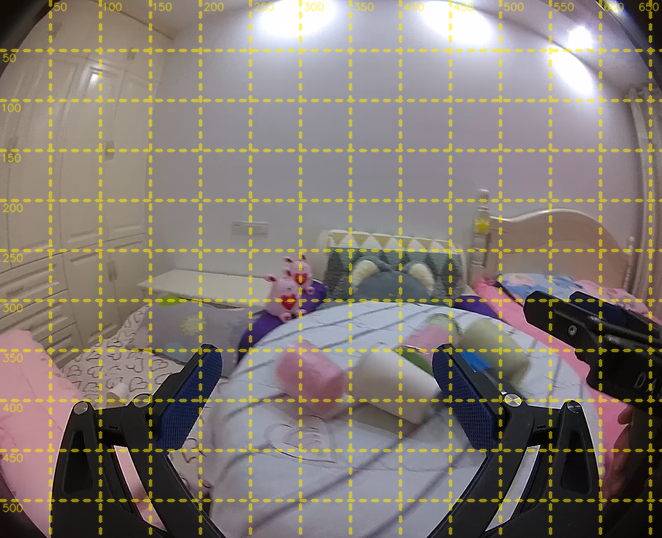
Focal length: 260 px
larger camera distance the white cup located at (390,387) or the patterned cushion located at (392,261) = the patterned cushion
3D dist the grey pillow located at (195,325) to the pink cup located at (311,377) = 0.919 metres
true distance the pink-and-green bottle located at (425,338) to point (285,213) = 1.215 metres
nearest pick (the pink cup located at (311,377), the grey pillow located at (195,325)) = the pink cup
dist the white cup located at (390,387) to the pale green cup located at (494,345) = 0.164 metres
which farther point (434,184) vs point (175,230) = point (175,230)
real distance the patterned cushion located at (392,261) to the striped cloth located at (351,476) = 1.037 metres
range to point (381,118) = 1.153 metres
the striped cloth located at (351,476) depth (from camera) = 0.167 metres
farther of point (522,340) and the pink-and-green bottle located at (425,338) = point (522,340)
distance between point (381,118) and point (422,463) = 1.410 metres
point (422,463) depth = 0.174 metres
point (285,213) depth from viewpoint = 1.388 metres
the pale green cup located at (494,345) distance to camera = 0.274 metres
